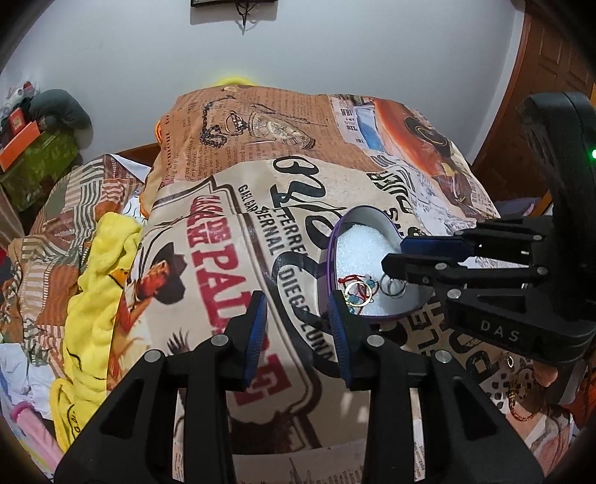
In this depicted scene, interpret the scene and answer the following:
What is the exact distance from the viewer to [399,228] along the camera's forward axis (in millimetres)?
235

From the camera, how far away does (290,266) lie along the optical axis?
0.187 meters

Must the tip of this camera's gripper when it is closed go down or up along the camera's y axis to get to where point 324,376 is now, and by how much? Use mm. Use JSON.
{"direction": "down", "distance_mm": 60}

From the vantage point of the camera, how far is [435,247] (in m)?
0.145

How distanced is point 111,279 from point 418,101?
177.7 cm

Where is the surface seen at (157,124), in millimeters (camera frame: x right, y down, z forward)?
(-297, -242, 369)

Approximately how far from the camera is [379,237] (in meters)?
0.197

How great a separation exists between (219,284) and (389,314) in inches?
5.07

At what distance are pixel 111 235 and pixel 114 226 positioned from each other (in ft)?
0.061

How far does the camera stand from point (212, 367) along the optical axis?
0.064 metres

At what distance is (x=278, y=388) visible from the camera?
0.122 metres

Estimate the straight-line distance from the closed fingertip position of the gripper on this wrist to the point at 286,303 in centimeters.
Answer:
4.5

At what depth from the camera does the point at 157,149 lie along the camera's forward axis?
22.18 inches

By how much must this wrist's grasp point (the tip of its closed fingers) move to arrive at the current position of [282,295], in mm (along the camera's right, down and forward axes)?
(-13, 8, 46)

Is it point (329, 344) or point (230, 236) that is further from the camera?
point (230, 236)

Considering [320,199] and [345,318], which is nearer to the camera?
[345,318]

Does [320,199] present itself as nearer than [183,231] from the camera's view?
No

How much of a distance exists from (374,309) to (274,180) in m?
0.199

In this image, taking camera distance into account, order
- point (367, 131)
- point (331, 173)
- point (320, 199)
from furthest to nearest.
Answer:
point (367, 131), point (331, 173), point (320, 199)

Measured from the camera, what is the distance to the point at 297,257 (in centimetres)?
19.2

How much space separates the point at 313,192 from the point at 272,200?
0.167ft

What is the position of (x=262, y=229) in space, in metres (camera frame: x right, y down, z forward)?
(-0.032, -0.009, 0.197)

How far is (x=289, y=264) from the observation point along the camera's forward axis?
18.8cm

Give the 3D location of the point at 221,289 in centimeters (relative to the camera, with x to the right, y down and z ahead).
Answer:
(-5.6, 3.6, 15.6)

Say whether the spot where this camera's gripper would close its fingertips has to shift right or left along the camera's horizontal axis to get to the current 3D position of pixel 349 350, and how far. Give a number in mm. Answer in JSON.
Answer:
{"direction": "right", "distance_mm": 19}

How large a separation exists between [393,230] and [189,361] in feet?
0.604

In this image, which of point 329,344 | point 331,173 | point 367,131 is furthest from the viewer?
point 367,131
